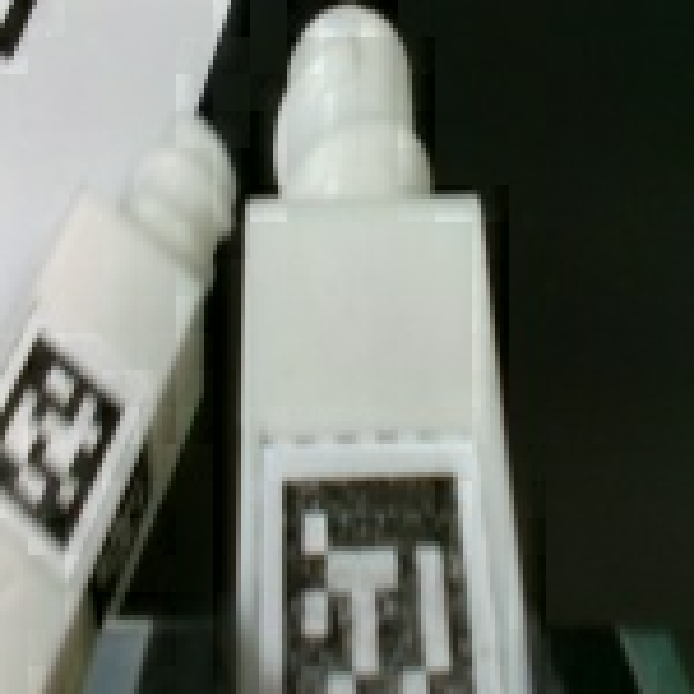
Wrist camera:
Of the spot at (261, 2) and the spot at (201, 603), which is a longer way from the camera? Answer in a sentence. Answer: The spot at (261, 2) is farther.
